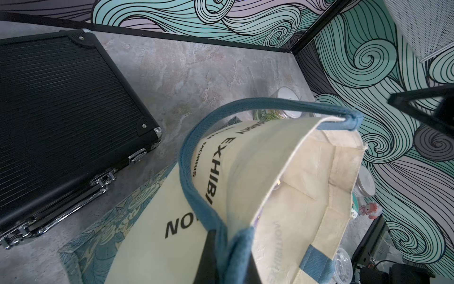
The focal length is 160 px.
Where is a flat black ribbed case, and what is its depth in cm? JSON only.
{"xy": [61, 111], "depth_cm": 21.0}
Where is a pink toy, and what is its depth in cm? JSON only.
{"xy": [369, 209], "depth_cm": 54.0}
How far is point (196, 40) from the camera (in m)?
0.47
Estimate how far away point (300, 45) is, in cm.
72.4
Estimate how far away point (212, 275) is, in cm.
6.3
